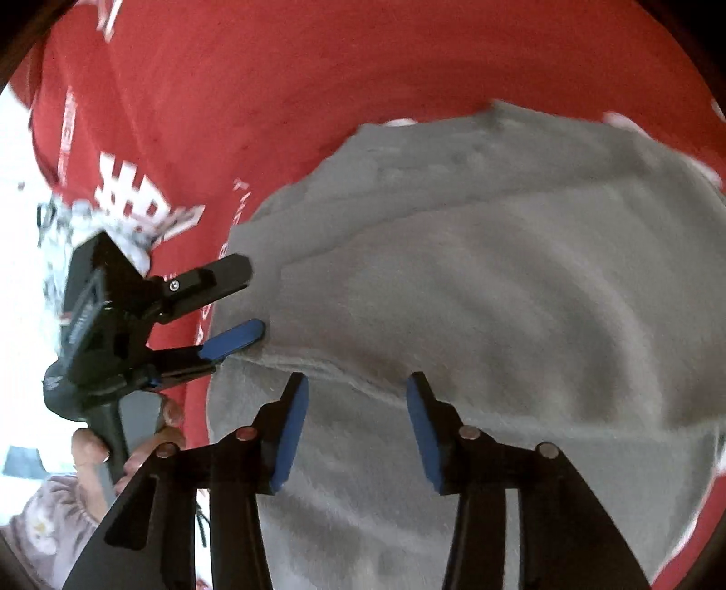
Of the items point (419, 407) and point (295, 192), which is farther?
point (295, 192)

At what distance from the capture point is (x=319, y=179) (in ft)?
0.742

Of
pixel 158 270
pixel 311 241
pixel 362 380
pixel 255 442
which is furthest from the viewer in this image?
pixel 158 270

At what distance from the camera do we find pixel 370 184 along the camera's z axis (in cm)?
19.7

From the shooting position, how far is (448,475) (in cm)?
6.6

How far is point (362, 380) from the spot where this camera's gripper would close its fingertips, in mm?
15

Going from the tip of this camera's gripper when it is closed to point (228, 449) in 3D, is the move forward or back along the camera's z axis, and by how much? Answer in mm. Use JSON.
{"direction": "back", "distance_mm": 60}

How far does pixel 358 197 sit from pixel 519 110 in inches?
5.77

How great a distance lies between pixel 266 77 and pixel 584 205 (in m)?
0.238

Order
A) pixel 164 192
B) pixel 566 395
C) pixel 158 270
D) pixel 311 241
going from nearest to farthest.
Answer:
pixel 566 395 → pixel 311 241 → pixel 164 192 → pixel 158 270

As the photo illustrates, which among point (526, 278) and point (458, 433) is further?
point (526, 278)

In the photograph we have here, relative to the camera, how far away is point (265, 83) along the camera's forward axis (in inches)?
6.18

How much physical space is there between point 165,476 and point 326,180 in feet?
0.761

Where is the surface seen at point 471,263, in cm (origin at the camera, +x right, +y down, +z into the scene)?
(6.3, -2.4, 14.2)

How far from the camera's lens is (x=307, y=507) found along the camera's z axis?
0.430 feet

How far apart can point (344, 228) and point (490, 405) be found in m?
0.157

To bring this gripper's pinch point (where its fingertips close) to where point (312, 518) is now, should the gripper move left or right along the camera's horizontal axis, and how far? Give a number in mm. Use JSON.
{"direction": "left", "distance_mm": 27}

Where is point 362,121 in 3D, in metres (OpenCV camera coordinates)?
(0.005, -0.157, 0.196)

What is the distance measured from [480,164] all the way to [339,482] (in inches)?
8.46

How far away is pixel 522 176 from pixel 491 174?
21 millimetres

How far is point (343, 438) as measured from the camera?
0.471ft

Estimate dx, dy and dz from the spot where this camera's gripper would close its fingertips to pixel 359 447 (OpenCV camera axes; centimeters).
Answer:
(0.1, 4.1, 0.9)

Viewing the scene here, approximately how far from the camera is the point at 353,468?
133 millimetres

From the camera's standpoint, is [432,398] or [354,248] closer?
[432,398]

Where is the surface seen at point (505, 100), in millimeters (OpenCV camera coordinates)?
(110, -152, 138)

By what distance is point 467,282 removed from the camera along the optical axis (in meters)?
0.140

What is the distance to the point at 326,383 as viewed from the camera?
159 millimetres
